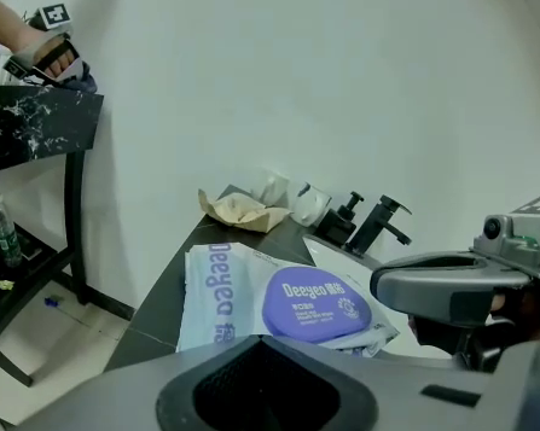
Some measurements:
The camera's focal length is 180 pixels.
Input: Tell me: point x=336, y=298 or point x=373, y=127, which is nearer the camera?
Output: point x=336, y=298
Input: Report the point-to-point distance between point x=178, y=109 and point x=116, y=267. (in millimetres) Roughly is fine. Don't use digits.
Output: five hundred seventy-eight millimetres
Input: Compute the depth of point x=307, y=95 in camera coordinates. (in millimetres) Roughly is fine. Don't use digits.
Output: four hundred three millimetres
Input: the depth at point x=385, y=127? (in millimetres) Roughly is fine. Don't use digits.
Output: four hundred thirty-three millimetres
Input: Can you tell how far point x=116, y=267 is from the camera? (in millimetres) Roughly is fine. Don't use digits.
Output: five hundred twenty-three millimetres
